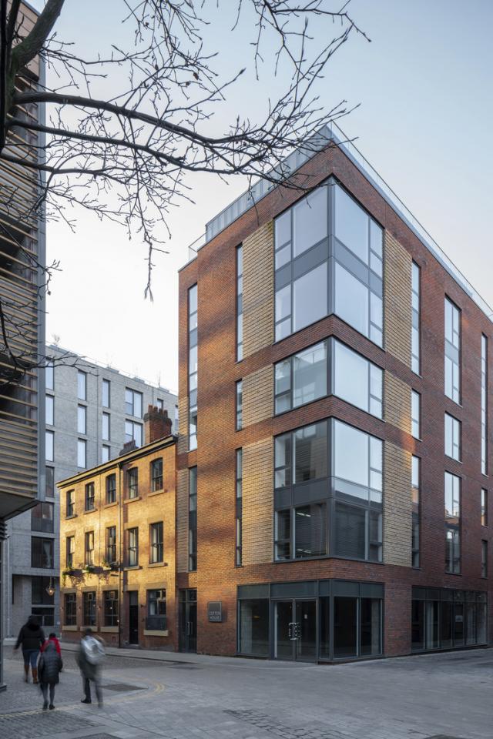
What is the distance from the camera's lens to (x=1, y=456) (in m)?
14.9

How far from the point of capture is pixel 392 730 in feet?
37.3

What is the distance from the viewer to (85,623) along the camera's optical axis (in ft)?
125

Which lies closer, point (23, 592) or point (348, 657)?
point (348, 657)

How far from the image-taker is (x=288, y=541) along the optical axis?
24.7 metres

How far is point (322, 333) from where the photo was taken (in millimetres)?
24297

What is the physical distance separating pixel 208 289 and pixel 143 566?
12.7 metres

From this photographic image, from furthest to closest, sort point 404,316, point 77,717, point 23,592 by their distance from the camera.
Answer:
point 23,592, point 404,316, point 77,717

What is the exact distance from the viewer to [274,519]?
83.3ft

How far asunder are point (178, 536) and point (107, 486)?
803 cm

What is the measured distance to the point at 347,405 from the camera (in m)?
24.3

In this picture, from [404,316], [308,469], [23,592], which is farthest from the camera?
[23,592]

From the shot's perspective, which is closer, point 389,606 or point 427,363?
point 389,606

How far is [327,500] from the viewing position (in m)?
23.2

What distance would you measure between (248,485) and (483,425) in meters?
15.4

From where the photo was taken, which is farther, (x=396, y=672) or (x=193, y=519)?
(x=193, y=519)

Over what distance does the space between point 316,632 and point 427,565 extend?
7.72 meters

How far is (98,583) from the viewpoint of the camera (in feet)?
121

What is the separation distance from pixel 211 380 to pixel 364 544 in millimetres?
9325

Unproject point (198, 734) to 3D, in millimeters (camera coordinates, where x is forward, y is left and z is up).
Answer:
(11125, 725, -5503)

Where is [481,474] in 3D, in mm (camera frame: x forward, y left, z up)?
(35844, -11416, -5101)

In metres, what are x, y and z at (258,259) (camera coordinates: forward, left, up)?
(28.23, -0.46, 4.22)

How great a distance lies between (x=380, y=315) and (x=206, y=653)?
14.3m
